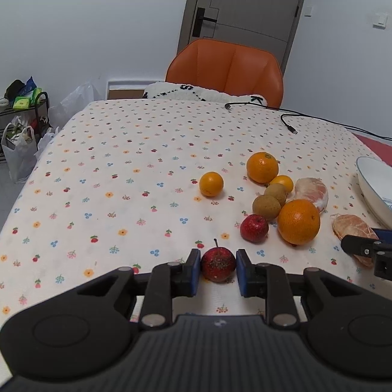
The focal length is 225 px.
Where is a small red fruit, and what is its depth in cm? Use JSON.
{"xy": [218, 264], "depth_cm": 14.4}
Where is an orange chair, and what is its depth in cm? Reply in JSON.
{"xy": [224, 69], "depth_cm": 83.5}
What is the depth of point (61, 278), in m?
0.129
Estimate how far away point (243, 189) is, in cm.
25.4
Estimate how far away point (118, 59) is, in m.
1.247
